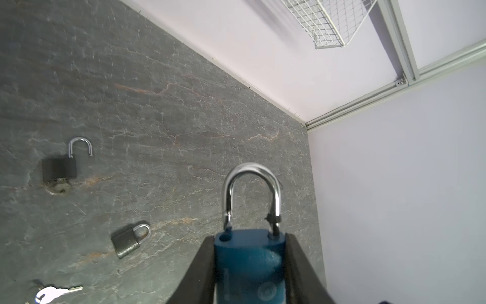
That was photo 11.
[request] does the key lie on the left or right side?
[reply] Left
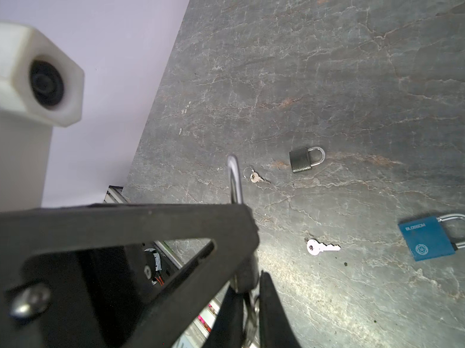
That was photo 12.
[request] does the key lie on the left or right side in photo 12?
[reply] Right
